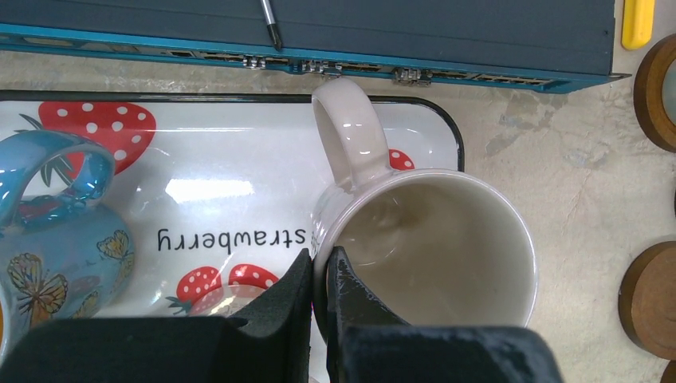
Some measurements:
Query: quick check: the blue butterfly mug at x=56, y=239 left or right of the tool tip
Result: Left.
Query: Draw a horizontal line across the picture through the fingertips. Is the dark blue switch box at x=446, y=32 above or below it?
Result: Above.
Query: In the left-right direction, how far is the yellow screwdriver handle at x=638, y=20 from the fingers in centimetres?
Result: Right 25.5 cm.
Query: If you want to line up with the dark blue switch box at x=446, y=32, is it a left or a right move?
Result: Right.
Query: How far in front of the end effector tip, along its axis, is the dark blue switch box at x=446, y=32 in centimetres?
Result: 15.3 cm.
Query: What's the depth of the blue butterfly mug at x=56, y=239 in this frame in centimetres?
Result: 16.9 cm.
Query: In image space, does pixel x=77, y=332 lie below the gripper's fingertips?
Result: Yes.
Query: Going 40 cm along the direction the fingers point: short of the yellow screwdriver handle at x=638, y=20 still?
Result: No.
